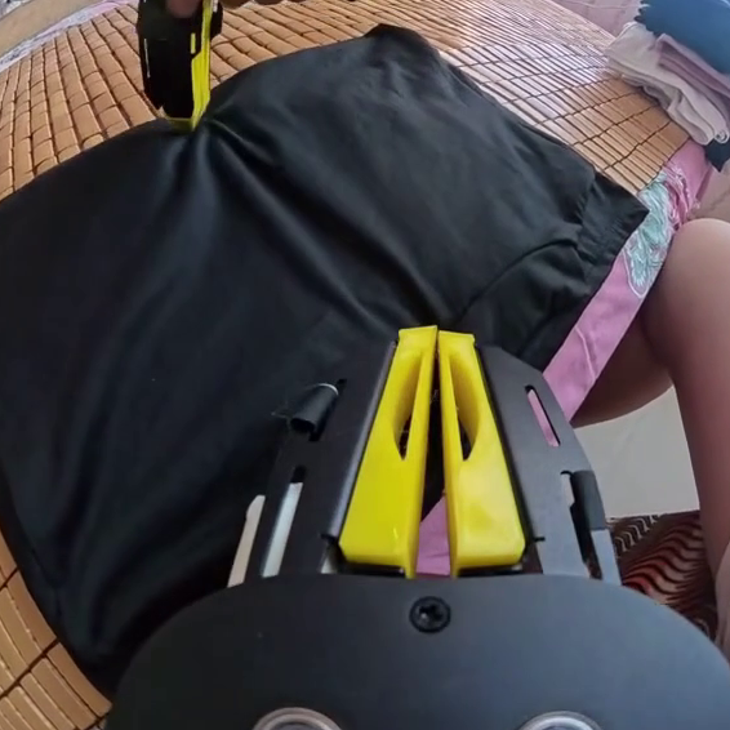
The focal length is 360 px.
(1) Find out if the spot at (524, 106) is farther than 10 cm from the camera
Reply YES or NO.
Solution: YES
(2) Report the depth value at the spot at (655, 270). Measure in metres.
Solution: 0.28 m
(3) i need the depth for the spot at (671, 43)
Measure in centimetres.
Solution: 29 cm
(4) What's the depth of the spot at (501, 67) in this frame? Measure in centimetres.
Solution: 35 cm
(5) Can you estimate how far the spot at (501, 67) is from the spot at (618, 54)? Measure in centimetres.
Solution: 30 cm
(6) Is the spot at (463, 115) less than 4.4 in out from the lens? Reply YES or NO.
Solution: NO
